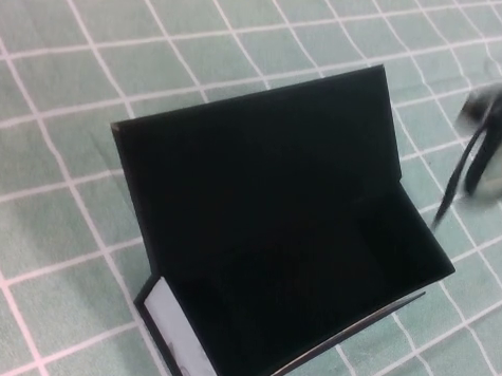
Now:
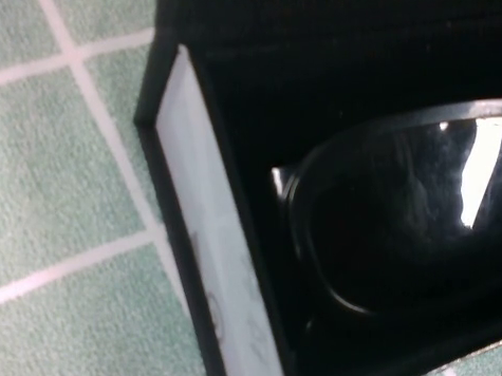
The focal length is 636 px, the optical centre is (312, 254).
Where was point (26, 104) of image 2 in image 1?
[87, 271]
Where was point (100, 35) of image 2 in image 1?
[116, 242]
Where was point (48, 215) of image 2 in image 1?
[96, 316]
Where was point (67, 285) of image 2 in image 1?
[104, 344]
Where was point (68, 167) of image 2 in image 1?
[104, 296]
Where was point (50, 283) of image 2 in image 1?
[98, 343]
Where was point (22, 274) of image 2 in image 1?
[87, 339]
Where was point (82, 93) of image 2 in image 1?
[109, 266]
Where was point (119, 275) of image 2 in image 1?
[125, 340]
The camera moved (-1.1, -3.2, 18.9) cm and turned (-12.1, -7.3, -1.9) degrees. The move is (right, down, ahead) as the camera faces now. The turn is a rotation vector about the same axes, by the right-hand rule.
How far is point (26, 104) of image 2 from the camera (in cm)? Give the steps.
Same point in image 1: (87, 271)
Lens distortion: small
Corrected for the turn = (87, 271) rotated by (12.1, 7.3, 1.9) degrees = (174, 131)
Disparity in x = 174 - 26 = 148 px
Pixels from centre = 174 - 312 = -138 px
Depth = (focal length · move right - pixels from centre · move ahead) / disparity = (636 · (-1.1) - (-138) · 18.9) / 148 = (-699.6 - (-2608.2)) / 148 = 1908.6 / 148 = 12.9 cm
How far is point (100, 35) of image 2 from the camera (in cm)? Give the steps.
Same point in image 1: (116, 242)
Lens distortion: small
Corrected for the turn = (116, 242) rotated by (12.1, 7.3, 1.9) degrees = (201, 102)
Disparity in x = 201 - 100 = 101 px
Pixels from centre = 201 - 312 = -111 px
Depth = (focal length · move right - pixels from centre · move ahead) / disparity = (636 · (-1.1) - (-111) · 18.9) / 101 = (-699.6 - (-2097.9)) / 101 = 1398.3 / 101 = 13.8 cm
